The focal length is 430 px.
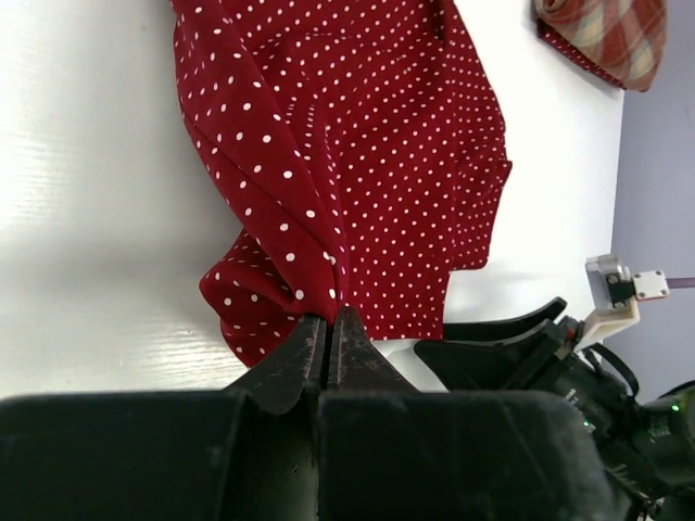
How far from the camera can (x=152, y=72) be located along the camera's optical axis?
0.26 meters

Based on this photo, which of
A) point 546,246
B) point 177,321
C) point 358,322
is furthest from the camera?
point 546,246

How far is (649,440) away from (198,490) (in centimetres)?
33.7

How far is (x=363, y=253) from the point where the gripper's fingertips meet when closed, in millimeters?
201

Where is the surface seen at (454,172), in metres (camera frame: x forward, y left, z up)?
(0.400, -0.098, 0.089)

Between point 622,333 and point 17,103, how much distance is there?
2.788ft

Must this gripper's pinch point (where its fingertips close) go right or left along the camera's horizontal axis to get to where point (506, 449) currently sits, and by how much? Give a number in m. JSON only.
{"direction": "right", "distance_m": 0.017}

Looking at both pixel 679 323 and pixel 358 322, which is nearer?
pixel 358 322

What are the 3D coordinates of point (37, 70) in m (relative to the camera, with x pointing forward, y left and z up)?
(0.224, 0.167, 0.105)

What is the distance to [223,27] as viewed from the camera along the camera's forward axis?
21.8cm

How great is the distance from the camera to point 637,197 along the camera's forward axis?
0.71 metres

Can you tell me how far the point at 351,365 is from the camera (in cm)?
9.0

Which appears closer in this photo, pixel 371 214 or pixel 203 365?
pixel 203 365

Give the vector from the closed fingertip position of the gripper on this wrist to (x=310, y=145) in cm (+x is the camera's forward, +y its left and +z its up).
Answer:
(10.4, 1.8, 8.8)

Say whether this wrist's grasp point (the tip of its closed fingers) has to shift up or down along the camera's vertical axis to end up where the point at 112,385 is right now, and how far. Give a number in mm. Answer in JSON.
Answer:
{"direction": "down", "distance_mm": 57}

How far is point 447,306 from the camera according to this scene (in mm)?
448

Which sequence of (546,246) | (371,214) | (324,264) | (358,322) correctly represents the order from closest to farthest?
(358,322)
(324,264)
(371,214)
(546,246)

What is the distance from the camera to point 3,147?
218 millimetres

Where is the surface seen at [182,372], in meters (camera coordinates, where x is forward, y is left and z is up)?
(0.284, 0.113, -0.071)

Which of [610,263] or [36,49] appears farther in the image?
[610,263]

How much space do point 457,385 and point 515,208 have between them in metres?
0.25

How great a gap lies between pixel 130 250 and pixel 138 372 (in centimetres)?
7.8

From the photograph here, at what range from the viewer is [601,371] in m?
0.33

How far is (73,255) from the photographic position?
24.1 cm

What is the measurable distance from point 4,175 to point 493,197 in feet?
1.34

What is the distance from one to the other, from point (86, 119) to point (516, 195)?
444mm

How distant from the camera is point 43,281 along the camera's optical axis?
0.764 ft
